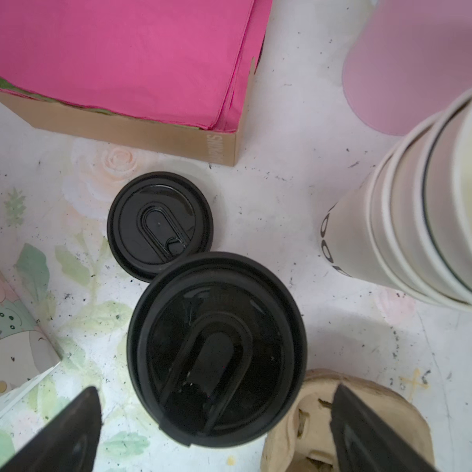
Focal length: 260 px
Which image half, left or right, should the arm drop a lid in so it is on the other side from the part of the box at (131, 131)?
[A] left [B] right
B
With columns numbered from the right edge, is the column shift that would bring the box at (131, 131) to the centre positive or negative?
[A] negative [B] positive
A
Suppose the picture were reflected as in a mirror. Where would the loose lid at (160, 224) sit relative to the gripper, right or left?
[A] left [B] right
B
